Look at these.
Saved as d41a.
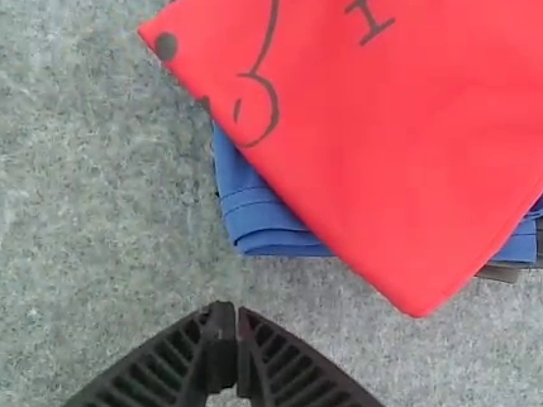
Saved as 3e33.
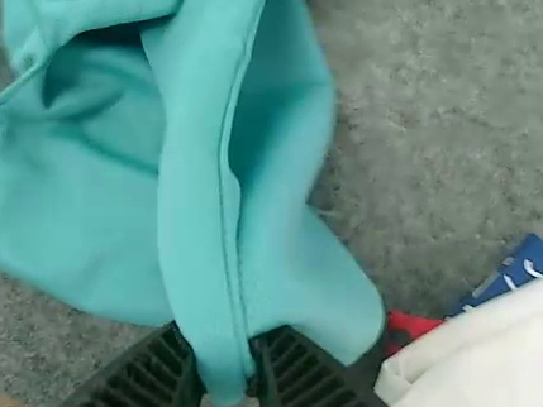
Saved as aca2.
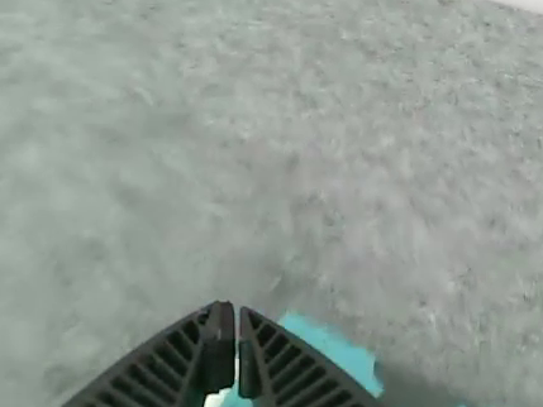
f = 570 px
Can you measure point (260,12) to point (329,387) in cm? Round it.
24 centimetres
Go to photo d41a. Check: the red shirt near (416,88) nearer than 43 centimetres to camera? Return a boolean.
true
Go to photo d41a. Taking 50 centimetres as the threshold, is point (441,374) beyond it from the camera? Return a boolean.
false
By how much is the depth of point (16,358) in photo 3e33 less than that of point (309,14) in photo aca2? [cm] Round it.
7 centimetres
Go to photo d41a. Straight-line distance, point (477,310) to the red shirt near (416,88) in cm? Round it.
12 centimetres
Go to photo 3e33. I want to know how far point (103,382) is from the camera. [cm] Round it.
10 centimetres
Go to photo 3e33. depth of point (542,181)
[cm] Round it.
31 centimetres
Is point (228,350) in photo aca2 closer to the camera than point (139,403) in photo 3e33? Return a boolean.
false
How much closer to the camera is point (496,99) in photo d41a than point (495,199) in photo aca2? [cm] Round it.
6 centimetres
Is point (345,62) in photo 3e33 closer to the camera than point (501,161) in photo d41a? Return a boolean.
false
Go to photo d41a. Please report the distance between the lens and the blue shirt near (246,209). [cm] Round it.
21 centimetres
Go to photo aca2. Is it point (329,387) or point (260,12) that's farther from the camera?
point (260,12)
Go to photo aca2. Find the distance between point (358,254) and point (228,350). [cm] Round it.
13 centimetres
